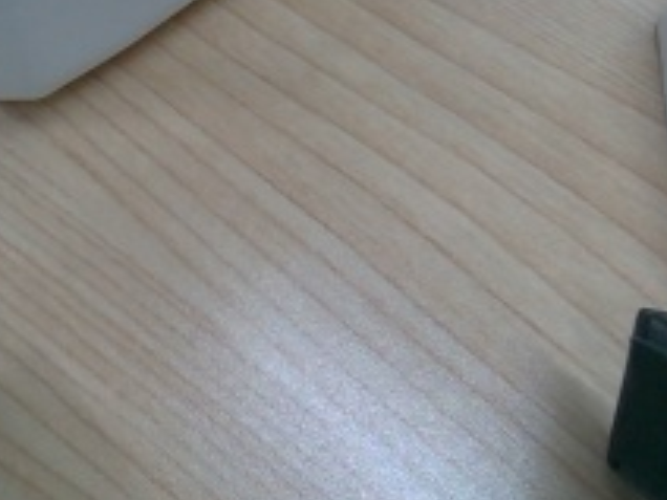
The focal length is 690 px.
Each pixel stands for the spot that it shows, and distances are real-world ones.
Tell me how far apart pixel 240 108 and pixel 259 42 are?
1.7 cm

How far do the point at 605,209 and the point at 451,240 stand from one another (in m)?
0.028

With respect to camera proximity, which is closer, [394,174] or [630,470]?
[630,470]

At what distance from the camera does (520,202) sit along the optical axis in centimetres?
12.3

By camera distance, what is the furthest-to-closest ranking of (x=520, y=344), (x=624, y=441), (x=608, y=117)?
(x=608, y=117) → (x=520, y=344) → (x=624, y=441)

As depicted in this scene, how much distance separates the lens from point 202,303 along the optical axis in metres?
0.106

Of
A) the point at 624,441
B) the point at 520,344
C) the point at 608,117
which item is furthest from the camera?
the point at 608,117

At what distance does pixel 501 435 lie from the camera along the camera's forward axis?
102mm

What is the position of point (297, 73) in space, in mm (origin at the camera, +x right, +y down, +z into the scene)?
(-7, -33, 132)

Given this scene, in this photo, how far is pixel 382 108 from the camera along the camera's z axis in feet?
0.426

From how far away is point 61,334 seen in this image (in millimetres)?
99

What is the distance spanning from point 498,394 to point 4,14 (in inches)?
3.65

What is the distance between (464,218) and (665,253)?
3.3 centimetres

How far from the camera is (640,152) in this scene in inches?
5.21

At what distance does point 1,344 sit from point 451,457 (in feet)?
0.225

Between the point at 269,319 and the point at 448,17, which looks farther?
the point at 448,17

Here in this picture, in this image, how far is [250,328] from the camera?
10.5cm

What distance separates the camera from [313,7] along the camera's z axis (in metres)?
0.141

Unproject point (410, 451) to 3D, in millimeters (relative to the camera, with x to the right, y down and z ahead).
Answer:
(11, 29, 99)

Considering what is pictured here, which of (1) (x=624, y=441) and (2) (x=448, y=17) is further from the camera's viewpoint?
(2) (x=448, y=17)

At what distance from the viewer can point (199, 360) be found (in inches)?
3.97

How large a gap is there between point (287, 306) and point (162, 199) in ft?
0.094

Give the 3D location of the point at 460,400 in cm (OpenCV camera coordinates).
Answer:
(1.8, 2.2, 10.4)
